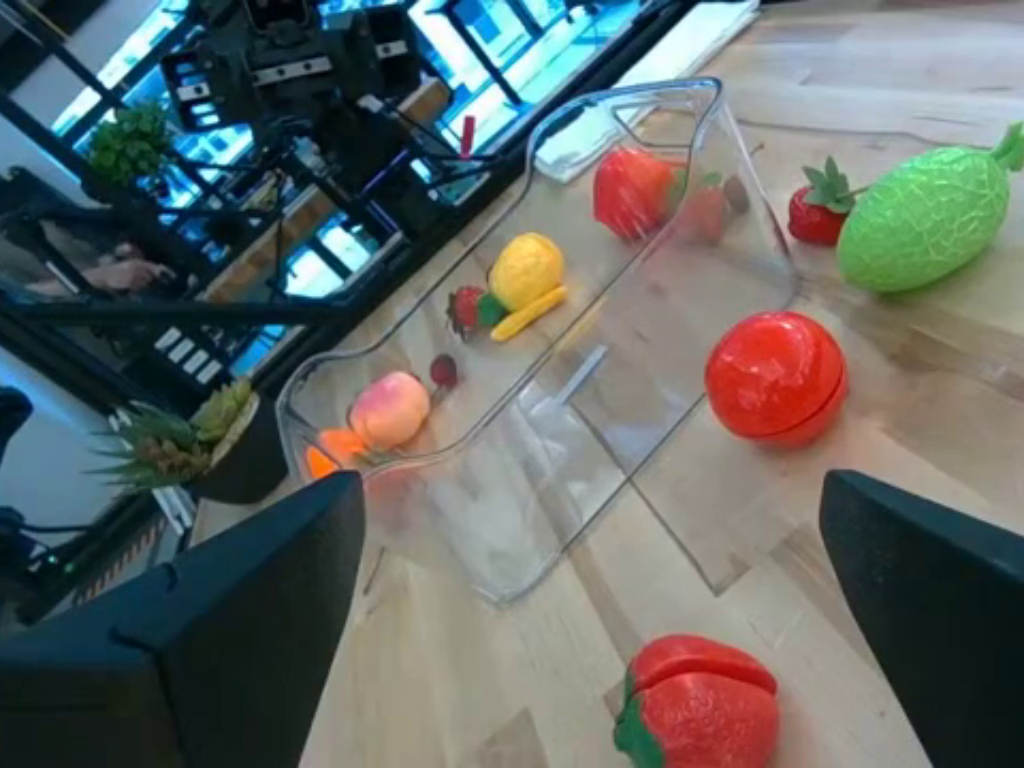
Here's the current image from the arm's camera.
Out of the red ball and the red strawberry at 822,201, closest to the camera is the red ball.
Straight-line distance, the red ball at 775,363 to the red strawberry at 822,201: 11.6 cm.
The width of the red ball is 5.2 cm.
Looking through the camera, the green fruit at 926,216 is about 26.2 cm away.
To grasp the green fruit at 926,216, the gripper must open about 4.6 cm.
